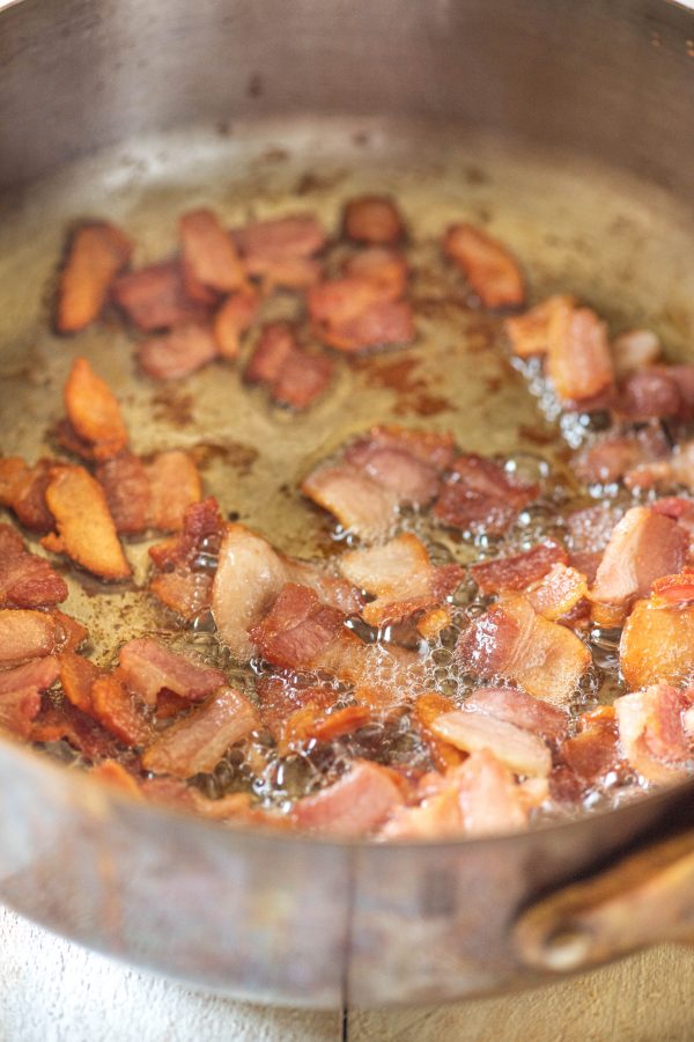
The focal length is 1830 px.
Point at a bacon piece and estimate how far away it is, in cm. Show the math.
Pixel: (524, 650)
Endpoints: (467, 629), (583, 673)
Size in pixels = sqrt((583 - 467)^2 + (673 - 629)^2) = 124 px
Physical size ≈ 3.0 cm
Depth = focal length * physical size / size in pixels = 1830 * 3.0 / 124 = 44.3 cm
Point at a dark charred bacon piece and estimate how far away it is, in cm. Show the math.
Pixel: (89, 273)
Endpoints: (65, 332), (109, 224)
Size in pixels = sqrt((109 - 65)^2 + (332 - 224)^2) = 117 px
Physical size ≈ 3.4 cm
Depth = focal length * physical size / size in pixels = 1830 * 3.4 / 117 = 53.2 cm
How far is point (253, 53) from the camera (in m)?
0.530
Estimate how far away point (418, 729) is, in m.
0.425
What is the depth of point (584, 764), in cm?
41.7
